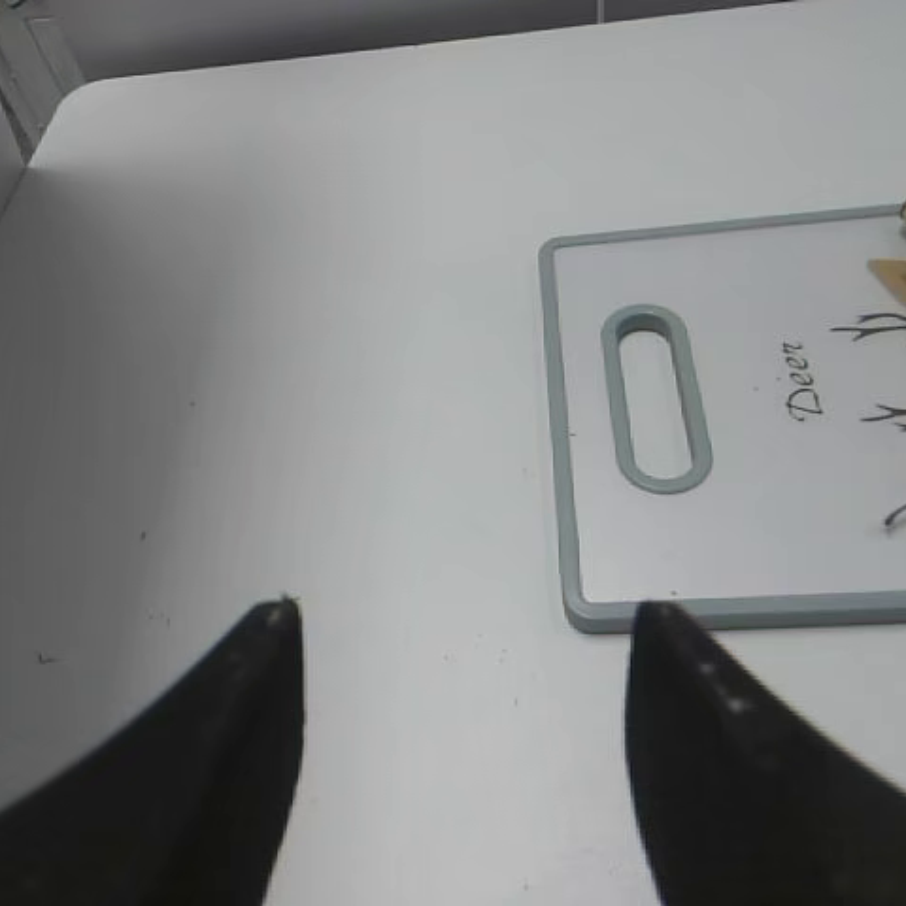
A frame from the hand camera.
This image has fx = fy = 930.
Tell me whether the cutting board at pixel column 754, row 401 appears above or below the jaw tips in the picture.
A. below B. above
B. above
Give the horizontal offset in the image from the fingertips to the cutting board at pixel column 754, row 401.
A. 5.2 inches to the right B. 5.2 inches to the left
A. 5.2 inches to the right
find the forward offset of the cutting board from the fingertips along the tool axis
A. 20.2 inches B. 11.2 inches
B. 11.2 inches
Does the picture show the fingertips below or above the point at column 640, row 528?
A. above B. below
B. below
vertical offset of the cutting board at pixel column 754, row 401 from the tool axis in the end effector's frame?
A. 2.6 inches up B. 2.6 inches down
B. 2.6 inches down
